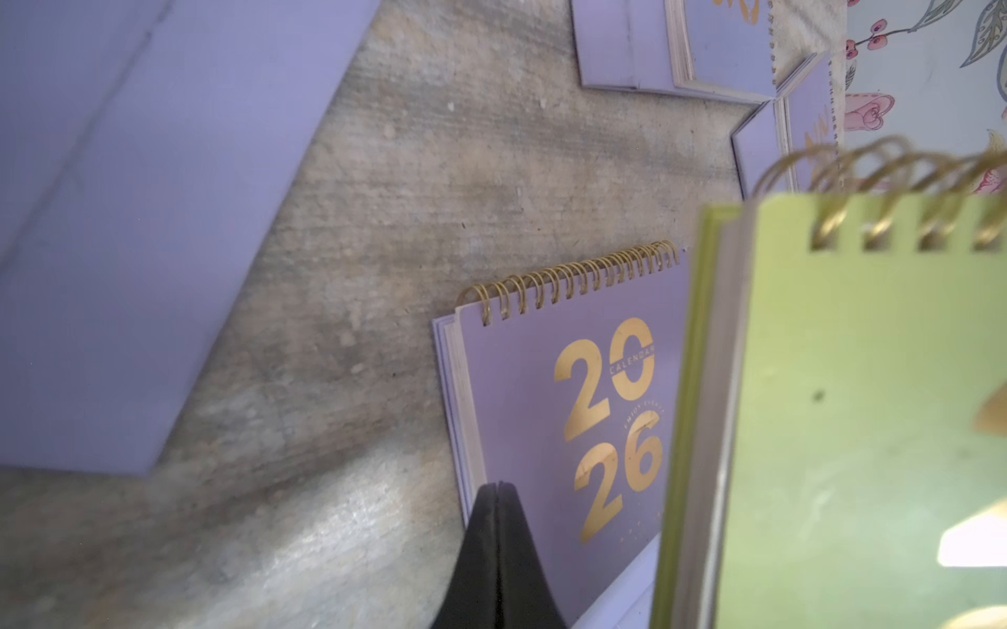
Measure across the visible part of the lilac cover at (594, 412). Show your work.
True size ≈ 12.4 cm
Opposite edges: (574, 296), (623, 568)
Size in the image = √((623 - 574)² + (568 - 296)²) = 276 px
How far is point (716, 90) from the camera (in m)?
0.215
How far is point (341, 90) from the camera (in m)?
0.103
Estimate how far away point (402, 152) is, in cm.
11.4
